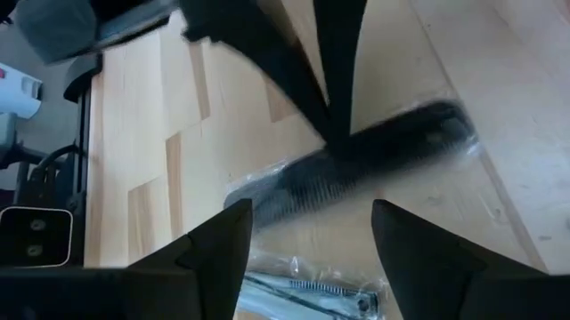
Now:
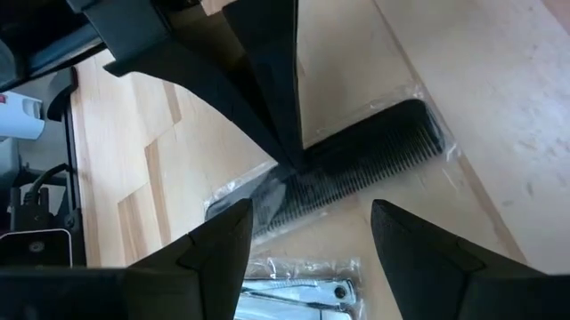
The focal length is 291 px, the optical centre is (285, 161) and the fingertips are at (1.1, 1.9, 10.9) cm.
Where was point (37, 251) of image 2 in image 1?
[38, 229]
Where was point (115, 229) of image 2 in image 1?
[121, 219]
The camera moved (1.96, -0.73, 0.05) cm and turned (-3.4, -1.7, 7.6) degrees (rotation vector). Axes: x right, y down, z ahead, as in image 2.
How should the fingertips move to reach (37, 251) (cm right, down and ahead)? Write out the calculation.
Match in image 1: (38, 229)
Lens distortion: small
Without the rotation = (38, 229) rotated by (3.4, 1.7, -7.6) degrees = (65, 240)
Disparity in x = 65 − 37 = 28 px
Pixels from centre = 65 − 285 = -220 px
Depth = (focal length × move right − pixels from centre × move ahead) / disparity = (291 × 1.96 − (-220) × 0.05) / 28 = (570.36 − (-11)) / 28 = 581.36 / 28 = 20.8 cm
Right of the camera ≈ -17.9 cm
Down from the camera ≈ 6.5 cm
Offset = (right, down, depth) − fingertips = (-17.9, 6.5, 20.8) − (1.1, 1.9, 10.9) = (-19.0, 4.6, 9.9) cm
If I closed now, would that point be between the fingertips? no
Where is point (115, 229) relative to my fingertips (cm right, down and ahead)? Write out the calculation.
Match in image 1: (121, 219)
Lens distortion: small
Without the rotation = (121, 219) rotated by (3.4, 1.7, -7.6) degrees = (142, 220)
Disparity in x = 142 − 115 = 27 px
Pixels from centre = 142 − 285 = -143 px
Depth = (focal length × move right − pixels from centre × move ahead) / disparity = (291 × 1.96 − (-143) × 0.05) / 27 = (570.36 − (-7.15)) / 27 = 577.51 / 27 = 21.4 cm
Right of the camera = (x − centre x) × depth / focal length = (115 − 285) × 21.4 / 291 = -12.5 cm
Down from the camera = (y − centre y) × depth / focal length = (229 − 161) × 21.4 / 291 = 5.0 cm
Offset = (right, down, depth) − fingertips = (-12.5, 5.0, 21.4) − (1.1, 1.9, 10.9) = (-13.6, 3.1, 10.5) cm
If I closed now, would that point be between the fingertips? no
